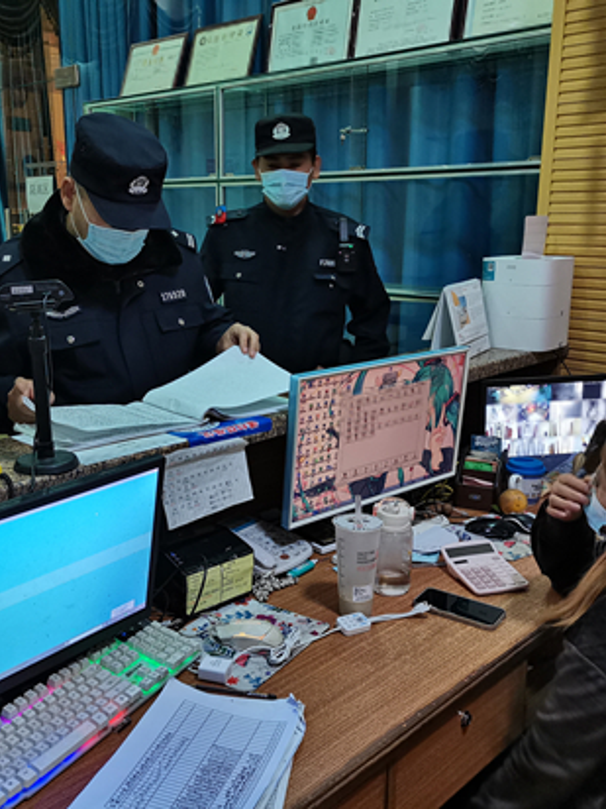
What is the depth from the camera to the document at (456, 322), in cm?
215.2
